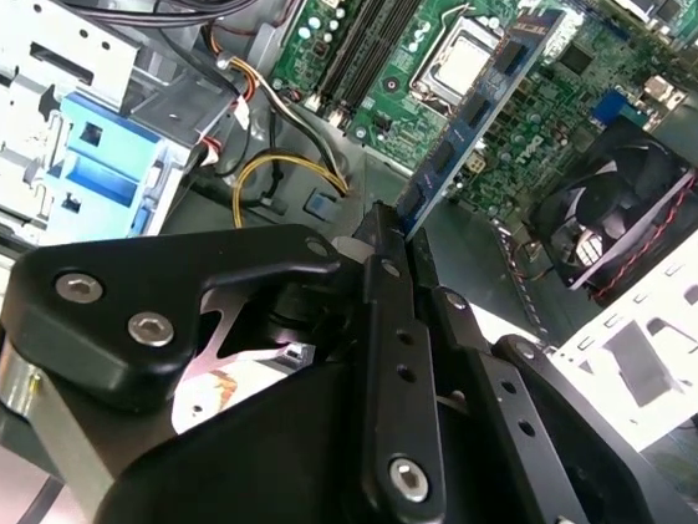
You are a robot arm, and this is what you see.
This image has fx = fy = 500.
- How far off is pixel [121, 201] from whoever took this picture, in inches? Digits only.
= 10.1
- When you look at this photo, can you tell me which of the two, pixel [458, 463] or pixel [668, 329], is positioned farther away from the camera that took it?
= pixel [668, 329]
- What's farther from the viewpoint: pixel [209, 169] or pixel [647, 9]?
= pixel [209, 169]
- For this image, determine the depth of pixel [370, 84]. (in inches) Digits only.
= 14.3
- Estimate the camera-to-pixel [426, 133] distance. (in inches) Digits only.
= 15.3
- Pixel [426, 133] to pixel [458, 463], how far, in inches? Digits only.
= 13.3
